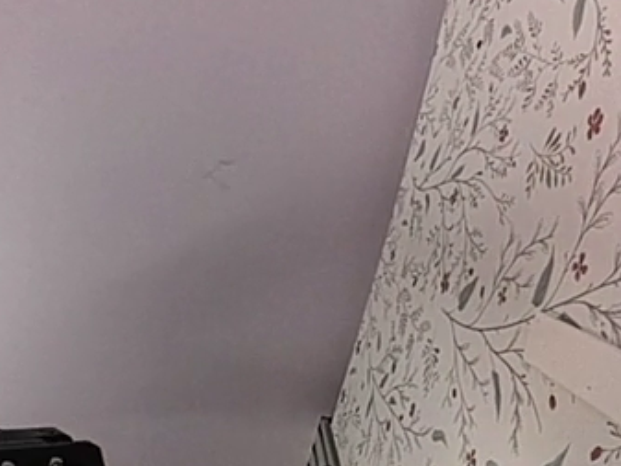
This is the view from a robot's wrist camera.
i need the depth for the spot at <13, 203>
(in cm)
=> About 72.8 cm.
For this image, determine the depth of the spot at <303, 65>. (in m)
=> It's about 0.735 m away.
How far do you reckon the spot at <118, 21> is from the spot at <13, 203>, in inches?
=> roughly 10.2 in
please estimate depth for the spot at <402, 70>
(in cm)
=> I'd say 74.4 cm.
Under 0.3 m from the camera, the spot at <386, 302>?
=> no
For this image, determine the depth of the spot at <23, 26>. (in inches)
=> Depth: 27.4 in.
